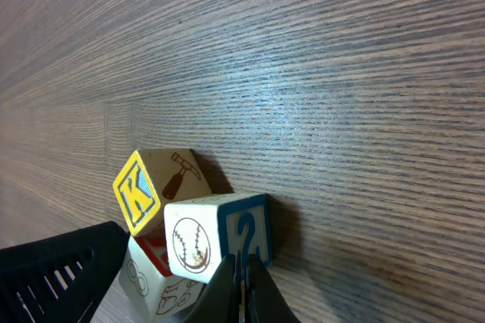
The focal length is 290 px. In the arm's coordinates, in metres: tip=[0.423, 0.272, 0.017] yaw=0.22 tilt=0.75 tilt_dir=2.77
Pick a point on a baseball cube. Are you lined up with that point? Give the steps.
Baseball cube: pixel (198, 242)
Where the gripper would land if it went straight down: (284, 246)
Offset right in the picture ≈ -0.017 m
Offset up in the picture ≈ 0.005 m
Picture right, in the arm's axes = (cos(yaw), sin(yaw)) = (cos(0.22), sin(0.22)) = (0.976, 0.218)
Picture up, in the arm's axes = (-sin(yaw), cos(yaw)) = (-0.218, 0.976)
Move = offset right × picture right + offset up × picture up = -0.017 × (0.976, 0.218) + 0.005 × (-0.218, 0.976) = (-0.018, 0.001) m
Target = tip + move = (0.423, 0.272) + (-0.018, 0.001) = (0.405, 0.273) m
Length of the move = √((-0.018)² + 0.001²) = 0.018 m
Lined up (within 0.02 m)? 0.018 < 0.02, so yes
